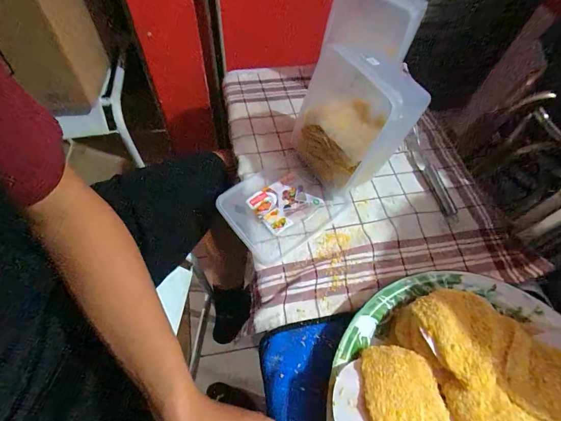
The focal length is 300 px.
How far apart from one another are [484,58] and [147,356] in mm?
877

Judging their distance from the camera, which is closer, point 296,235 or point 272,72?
point 296,235

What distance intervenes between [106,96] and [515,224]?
2.893 feet

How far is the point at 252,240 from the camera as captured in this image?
1.596 ft

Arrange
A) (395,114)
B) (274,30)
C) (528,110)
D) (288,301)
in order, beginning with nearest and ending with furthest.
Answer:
(395,114) < (288,301) < (528,110) < (274,30)

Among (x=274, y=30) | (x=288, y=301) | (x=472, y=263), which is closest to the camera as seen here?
(x=288, y=301)

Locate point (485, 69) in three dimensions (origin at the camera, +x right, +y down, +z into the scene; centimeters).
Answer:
(49.3, -33.9, 72.0)

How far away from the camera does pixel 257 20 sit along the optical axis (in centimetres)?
64.3

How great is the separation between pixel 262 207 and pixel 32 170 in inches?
12.21

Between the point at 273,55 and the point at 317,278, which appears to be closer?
the point at 317,278

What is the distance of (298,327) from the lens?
1.382 ft

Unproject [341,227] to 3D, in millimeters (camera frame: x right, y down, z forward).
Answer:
(104, 29, 515)

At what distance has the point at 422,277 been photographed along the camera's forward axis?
433mm

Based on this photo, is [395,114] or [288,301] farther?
[288,301]

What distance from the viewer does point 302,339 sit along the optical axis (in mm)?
414

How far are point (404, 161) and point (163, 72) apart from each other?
678mm

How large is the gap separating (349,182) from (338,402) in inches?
12.53

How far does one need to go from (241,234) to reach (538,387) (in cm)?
41.6

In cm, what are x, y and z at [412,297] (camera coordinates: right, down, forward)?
(18.9, 12.4, 42.8)

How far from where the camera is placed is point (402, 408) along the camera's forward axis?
0.315 metres

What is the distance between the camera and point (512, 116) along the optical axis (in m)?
0.572

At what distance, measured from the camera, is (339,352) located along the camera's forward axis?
0.380 m

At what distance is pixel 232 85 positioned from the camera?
2.274ft
